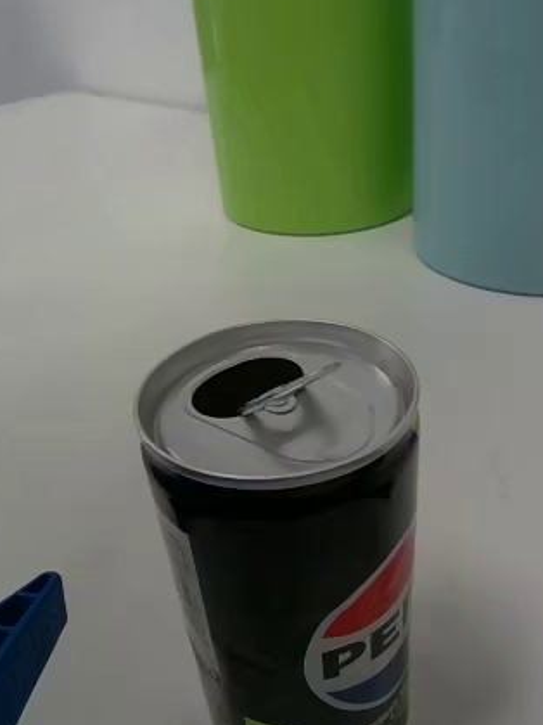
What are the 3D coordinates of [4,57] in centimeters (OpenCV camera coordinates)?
(-41.2, -47.0, 109.0)

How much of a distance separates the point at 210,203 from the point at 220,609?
0.462m

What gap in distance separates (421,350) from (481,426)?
6.5 centimetres

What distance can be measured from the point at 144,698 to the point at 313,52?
365 mm

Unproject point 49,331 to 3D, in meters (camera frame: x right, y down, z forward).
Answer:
(-0.122, -0.017, 0.384)

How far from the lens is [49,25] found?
0.968 meters

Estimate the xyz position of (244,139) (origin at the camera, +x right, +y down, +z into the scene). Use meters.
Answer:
(-0.017, -0.147, 0.457)

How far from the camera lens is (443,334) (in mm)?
343

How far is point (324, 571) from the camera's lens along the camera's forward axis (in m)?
0.116

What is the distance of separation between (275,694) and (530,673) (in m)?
0.086

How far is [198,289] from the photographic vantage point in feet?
1.357

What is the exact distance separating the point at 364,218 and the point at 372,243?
26 mm

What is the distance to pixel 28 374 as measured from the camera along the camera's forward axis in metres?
0.346

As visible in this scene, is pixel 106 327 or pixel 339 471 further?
pixel 106 327

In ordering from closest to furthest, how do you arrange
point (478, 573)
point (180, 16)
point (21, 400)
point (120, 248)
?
1. point (478, 573)
2. point (21, 400)
3. point (120, 248)
4. point (180, 16)

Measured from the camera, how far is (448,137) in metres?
0.360

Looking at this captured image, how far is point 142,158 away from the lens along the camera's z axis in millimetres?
687

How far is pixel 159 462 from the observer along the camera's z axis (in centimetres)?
11.6

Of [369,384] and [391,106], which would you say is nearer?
[369,384]

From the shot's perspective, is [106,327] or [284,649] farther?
[106,327]

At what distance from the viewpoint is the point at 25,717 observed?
0.185m

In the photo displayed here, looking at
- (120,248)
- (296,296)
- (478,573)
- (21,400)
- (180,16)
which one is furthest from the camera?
(180,16)

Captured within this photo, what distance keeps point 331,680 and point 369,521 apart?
0.041 m
